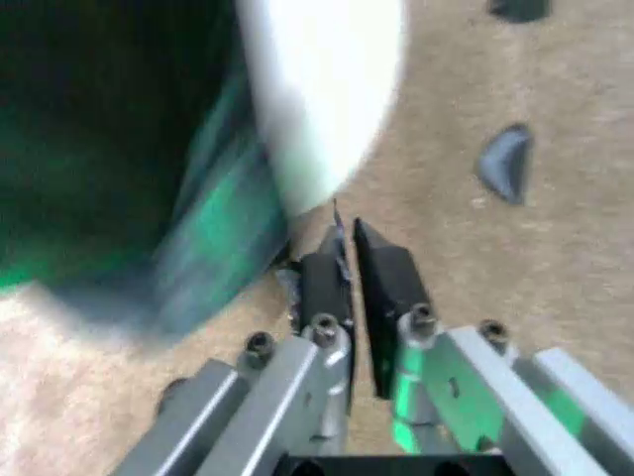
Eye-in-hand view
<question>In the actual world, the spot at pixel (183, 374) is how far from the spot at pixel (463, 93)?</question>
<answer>411 mm</answer>
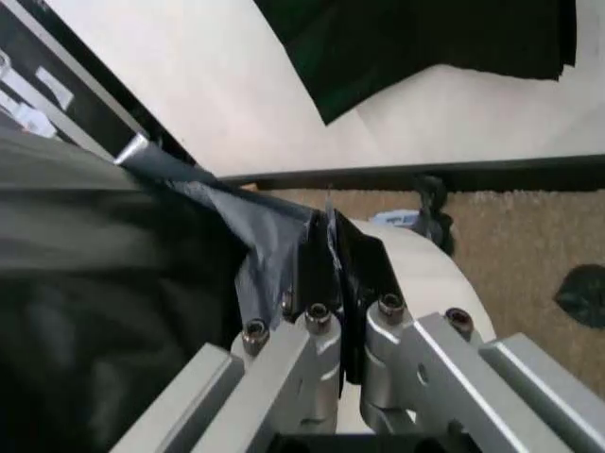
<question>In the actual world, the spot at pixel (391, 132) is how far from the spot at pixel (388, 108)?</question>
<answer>43 mm</answer>
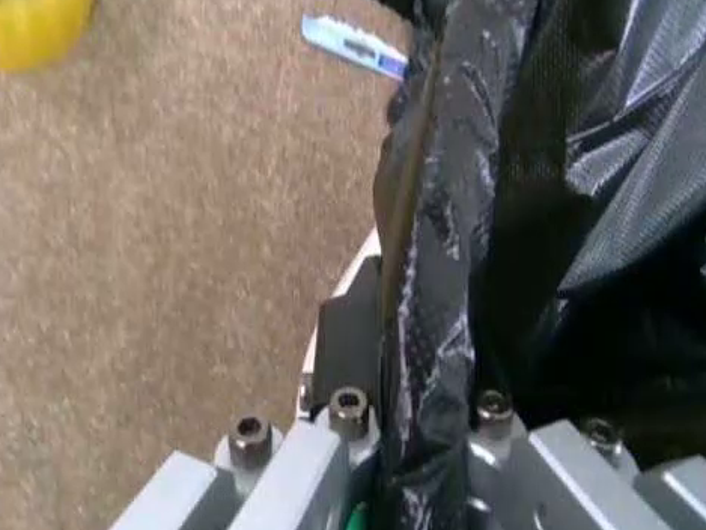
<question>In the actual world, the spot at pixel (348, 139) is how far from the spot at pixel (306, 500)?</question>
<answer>361 mm</answer>
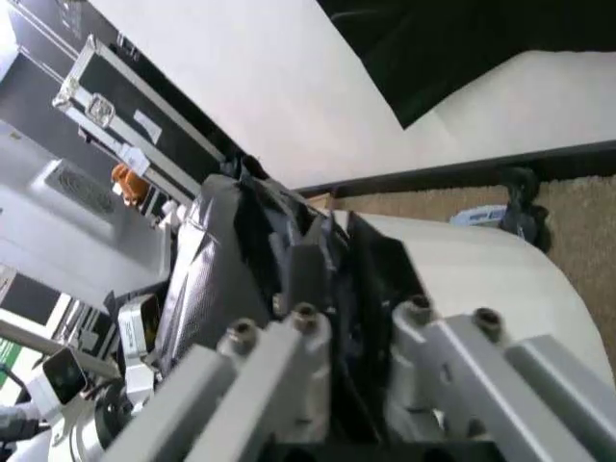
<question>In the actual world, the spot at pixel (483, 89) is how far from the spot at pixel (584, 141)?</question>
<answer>149 mm</answer>
